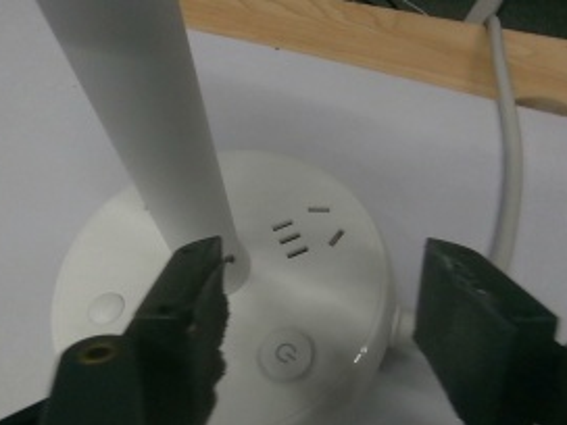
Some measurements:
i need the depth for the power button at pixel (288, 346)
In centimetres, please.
I'd estimate 13.7 cm.
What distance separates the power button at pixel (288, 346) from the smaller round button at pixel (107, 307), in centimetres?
My estimate is 6.3 cm.
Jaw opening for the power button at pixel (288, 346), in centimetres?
Approximately 1.6 cm.
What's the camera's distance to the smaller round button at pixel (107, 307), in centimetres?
Approximately 15.1 cm.
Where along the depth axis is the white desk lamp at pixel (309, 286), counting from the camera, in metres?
Roughly 0.148 m from the viewpoint.
